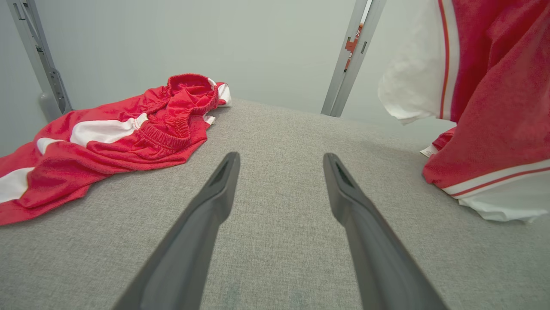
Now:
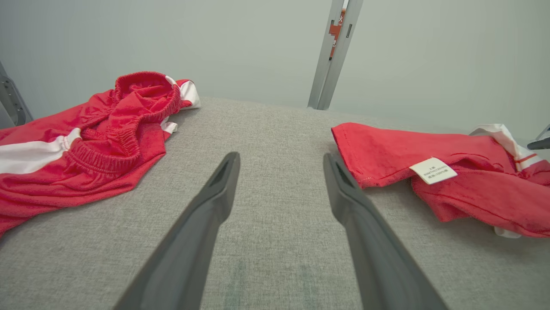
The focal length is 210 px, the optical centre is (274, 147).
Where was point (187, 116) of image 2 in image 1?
[221, 113]
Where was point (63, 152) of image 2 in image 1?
[134, 130]
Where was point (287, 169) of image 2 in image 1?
[303, 160]
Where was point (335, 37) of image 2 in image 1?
[351, 51]
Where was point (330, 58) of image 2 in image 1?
[345, 70]
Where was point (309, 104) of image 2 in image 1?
[323, 111]
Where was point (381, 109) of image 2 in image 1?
[390, 121]
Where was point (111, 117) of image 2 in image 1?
[168, 107]
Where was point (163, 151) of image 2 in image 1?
[205, 138]
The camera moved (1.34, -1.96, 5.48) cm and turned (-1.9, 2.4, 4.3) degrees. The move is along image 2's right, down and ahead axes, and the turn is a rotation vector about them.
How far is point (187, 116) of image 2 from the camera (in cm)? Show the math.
In image 1: (221, 113)
Lens distortion: small
Without the rotation = (221, 113) rotated by (1.9, -2.4, -4.3) degrees = (208, 110)
Parallax in x = 208 − 187 = 21 px
Pixels from centre = 208 − 274 = -66 px
Depth = (focal length × move right − pixels from centre × move ahead) ÷ parallax = (210 × 1.34 − (-66) × 5.48) ÷ 21 = (281.4 − (-361.68)) ÷ 21 = 643.08 ÷ 21 = 30.6 cm
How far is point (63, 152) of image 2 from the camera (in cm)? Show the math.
In image 1: (134, 130)
Lens distortion: too large to triangulate
Depth by eye ≈ 17.7 cm
